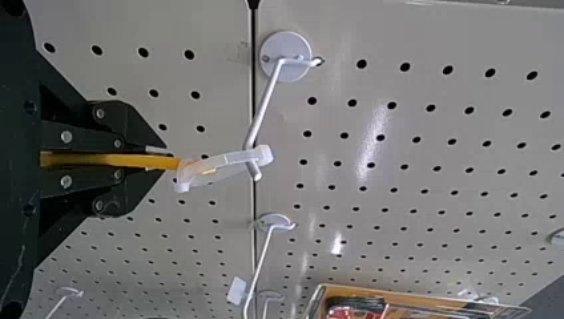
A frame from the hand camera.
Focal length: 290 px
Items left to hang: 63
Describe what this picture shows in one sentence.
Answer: A dark gripper at the left holds a yellow item with a translucent plastic piece at a white hook on a light perforated board, with more hooks and a wire basket below.
Could you check which is nearer to the camera, the pegboard hook at (262, 110) or the spot at pixel (479, 48)?
Answer: The pegboard hook at (262, 110).
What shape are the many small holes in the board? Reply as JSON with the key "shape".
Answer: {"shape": "round"}
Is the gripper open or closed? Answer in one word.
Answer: Closed
Not the pixel distance, the real one: how far is the spot at pixel (89, 294) from the pegboard hook at (262, 110) (cm)? No need to be exact. Write numbers in words.
Answer: Forty-four centimetres.
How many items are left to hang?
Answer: There are 63 items left to hang.
Does the camera see the spot at pixel (274, 287) at a greater distance than the spot at pixel (285, 49)?
Answer: Yes.
